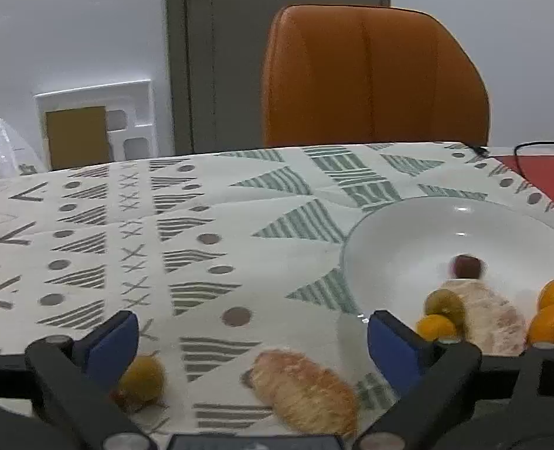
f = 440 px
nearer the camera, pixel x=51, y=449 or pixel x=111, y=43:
pixel x=51, y=449
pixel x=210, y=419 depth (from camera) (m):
0.214
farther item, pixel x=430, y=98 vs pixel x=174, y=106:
pixel x=174, y=106
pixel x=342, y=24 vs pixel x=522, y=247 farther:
pixel x=342, y=24
